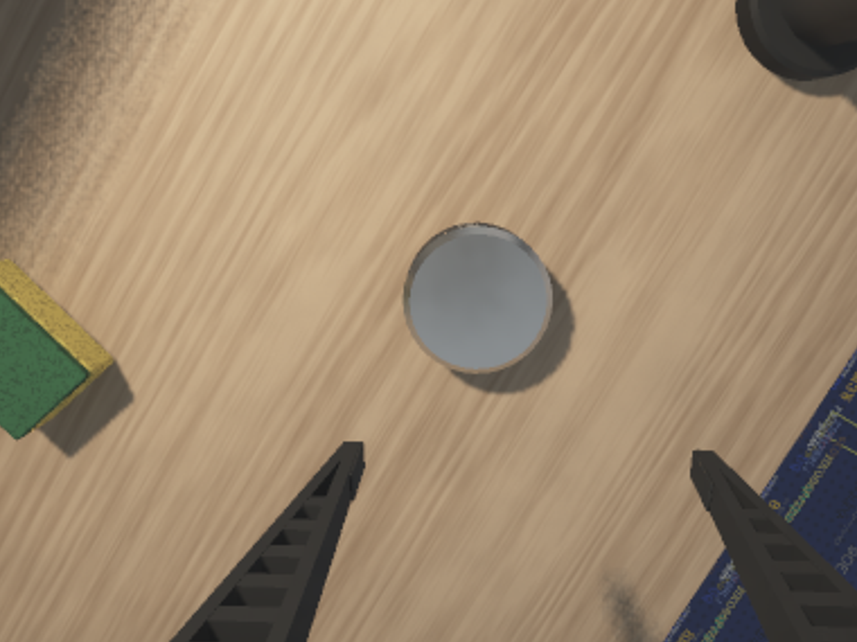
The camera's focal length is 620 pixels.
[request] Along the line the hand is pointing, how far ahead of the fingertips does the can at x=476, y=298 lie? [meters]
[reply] around 0.175 m
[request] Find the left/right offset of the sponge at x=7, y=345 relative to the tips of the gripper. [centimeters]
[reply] 27.5 cm left
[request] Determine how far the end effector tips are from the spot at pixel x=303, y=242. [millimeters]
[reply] around 239 mm
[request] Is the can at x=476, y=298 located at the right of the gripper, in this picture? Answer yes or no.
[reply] no
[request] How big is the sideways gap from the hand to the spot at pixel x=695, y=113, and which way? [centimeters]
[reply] 11.2 cm right
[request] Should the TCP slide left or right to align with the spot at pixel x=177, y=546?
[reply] left
